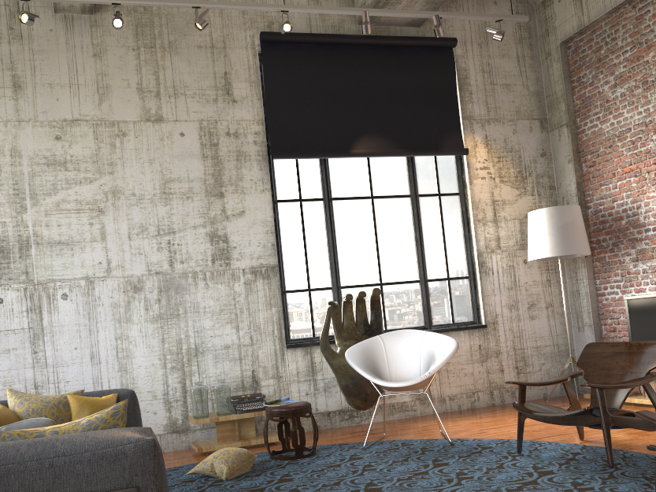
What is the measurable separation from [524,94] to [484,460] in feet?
17.8

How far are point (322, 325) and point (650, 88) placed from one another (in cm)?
436

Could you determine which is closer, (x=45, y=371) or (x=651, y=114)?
(x=45, y=371)

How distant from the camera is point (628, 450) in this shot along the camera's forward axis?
519 centimetres

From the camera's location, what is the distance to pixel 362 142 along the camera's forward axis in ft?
27.1

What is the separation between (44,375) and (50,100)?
2.82m

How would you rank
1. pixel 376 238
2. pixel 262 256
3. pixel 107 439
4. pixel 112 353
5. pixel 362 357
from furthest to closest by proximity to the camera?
1. pixel 376 238
2. pixel 262 256
3. pixel 112 353
4. pixel 362 357
5. pixel 107 439

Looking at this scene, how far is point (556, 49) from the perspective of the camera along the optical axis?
9.00 m

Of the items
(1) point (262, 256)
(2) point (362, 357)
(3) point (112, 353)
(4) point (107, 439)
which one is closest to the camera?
(4) point (107, 439)

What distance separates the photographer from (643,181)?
7853mm

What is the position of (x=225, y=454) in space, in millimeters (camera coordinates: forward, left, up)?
(5503, 824, -1679)

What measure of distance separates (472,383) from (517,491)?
13.4 ft

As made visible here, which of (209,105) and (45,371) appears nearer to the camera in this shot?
(45,371)

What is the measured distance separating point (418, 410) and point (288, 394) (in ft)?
5.18

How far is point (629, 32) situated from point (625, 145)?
4.00 feet

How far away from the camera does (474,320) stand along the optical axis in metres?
8.56

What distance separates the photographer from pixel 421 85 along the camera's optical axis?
8.63 metres

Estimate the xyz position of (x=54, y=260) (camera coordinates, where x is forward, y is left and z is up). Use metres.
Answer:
(6.99, 2.78, -0.14)

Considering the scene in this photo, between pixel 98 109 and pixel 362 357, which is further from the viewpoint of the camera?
pixel 98 109

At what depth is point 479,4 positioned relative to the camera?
29.9 feet

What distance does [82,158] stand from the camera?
7232 millimetres

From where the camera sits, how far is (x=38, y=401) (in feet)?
14.4

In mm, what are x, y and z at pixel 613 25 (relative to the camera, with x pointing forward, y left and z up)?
(8218, -3224, 2488)
